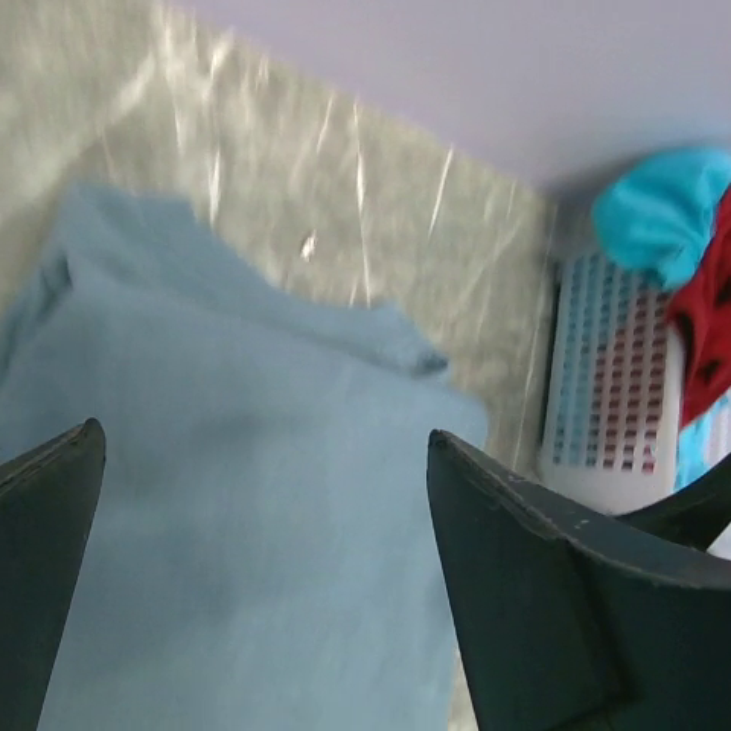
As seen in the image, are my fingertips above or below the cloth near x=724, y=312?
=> below
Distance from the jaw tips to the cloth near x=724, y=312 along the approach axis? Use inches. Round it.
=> approximately 8 in
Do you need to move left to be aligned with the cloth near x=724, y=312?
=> no
